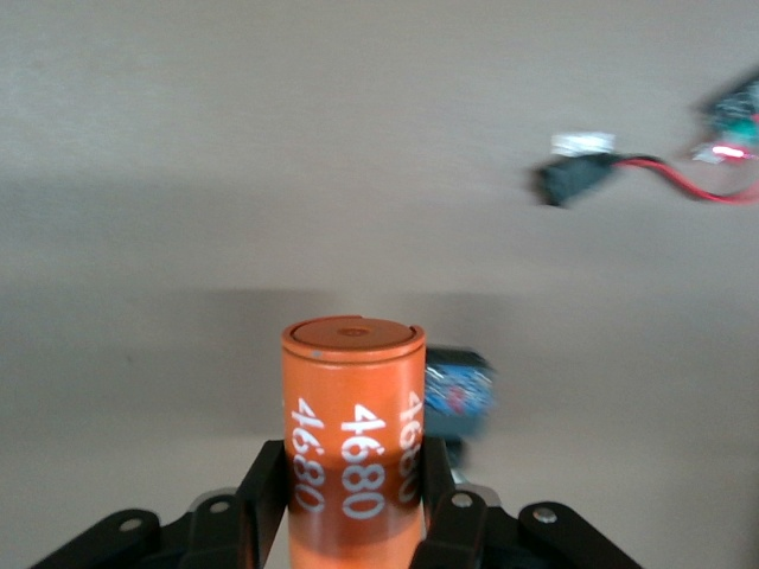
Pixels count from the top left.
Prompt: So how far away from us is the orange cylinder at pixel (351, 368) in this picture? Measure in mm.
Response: 127 millimetres

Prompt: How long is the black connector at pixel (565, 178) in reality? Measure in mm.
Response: 36 millimetres

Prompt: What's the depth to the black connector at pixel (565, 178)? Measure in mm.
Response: 222 millimetres

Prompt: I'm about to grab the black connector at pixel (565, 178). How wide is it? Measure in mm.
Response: 18 millimetres

